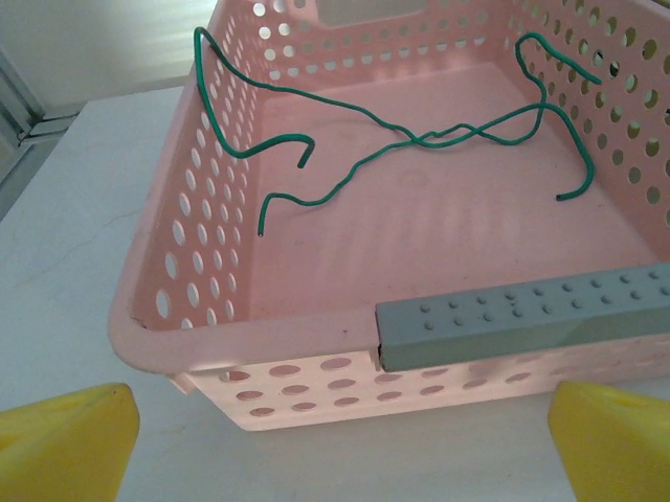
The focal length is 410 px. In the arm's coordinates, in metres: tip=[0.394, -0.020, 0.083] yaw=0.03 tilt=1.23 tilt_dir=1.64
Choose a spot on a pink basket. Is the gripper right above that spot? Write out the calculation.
Pink basket: at (209, 345)
Where the gripper would land: (365, 488)
Offset right in the image ≈ -0.029 m
Offset up in the image ≈ 0.009 m
Image right, in the arm's axes = (cos(yaw), sin(yaw)) = (cos(0.03), sin(0.03)) = (1.000, 0.030)
Image up, in the arm's axes = (-sin(yaw), cos(yaw)) = (-0.030, 1.000)
Move = offset right × image right + offset up × image up = -0.029 × (1.000, 0.030) + 0.009 × (-0.030, 1.000) = (-0.029, 0.008) m
Goal = tip + move = (0.394, -0.020) + (-0.029, 0.008) = (0.365, -0.012) m
Distance to move = √((-0.029)² + 0.008²) = 0.030 m
Lined up (within 0.02 m)? 0.030 ≥ 0.02, so no
